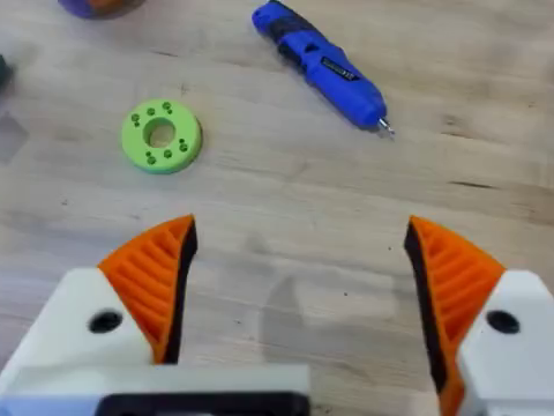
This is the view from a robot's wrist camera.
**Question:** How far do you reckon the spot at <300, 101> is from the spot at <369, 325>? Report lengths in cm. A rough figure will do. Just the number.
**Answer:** 28

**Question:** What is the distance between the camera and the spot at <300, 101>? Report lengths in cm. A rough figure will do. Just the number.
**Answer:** 52

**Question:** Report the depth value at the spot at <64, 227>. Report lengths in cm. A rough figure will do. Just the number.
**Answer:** 49

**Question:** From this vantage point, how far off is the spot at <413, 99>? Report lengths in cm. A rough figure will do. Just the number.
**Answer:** 52

